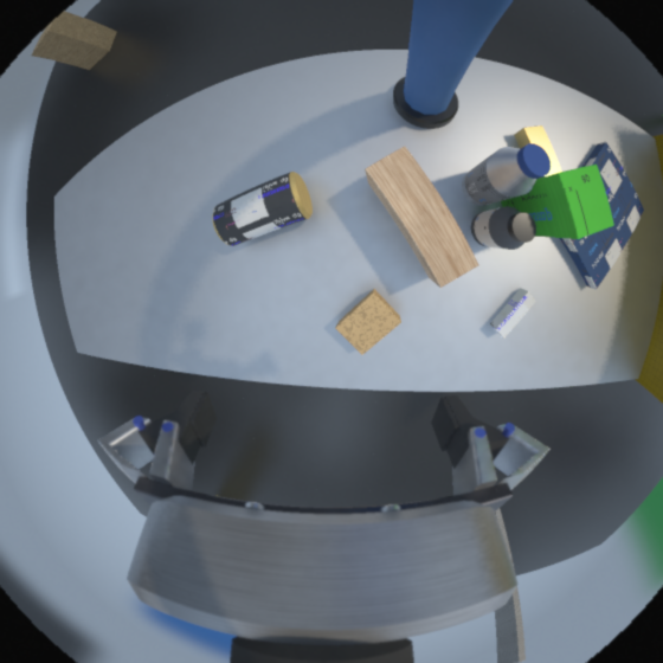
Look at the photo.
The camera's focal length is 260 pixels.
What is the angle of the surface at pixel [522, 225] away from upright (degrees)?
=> 90 deg
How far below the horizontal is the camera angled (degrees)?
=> 67 deg
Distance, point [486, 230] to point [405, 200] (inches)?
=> 4.1 in
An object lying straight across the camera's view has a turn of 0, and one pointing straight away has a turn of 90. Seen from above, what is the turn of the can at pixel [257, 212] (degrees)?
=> 15 deg
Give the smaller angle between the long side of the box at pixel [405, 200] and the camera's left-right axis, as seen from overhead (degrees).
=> 56 deg
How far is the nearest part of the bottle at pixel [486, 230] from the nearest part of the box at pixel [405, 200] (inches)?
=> 1.3 in
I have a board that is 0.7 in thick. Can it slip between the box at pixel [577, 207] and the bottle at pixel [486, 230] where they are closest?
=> no
